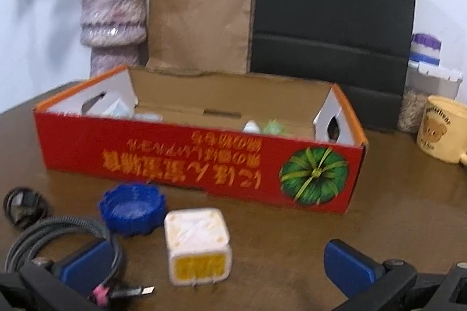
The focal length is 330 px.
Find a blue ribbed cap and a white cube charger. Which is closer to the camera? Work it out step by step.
Blue ribbed cap: at (133, 208), depth ~ 25.6 cm
White cube charger: at (197, 246), depth ~ 19.9 cm
Depths: 19.9 < 25.6
Closer: white cube charger
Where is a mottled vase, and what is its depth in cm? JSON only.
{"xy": [113, 17], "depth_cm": 52.9}
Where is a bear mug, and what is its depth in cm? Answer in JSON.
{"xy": [447, 135], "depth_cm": 39.1}
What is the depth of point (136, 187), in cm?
27.4
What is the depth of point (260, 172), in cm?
28.2
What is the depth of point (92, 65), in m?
0.598
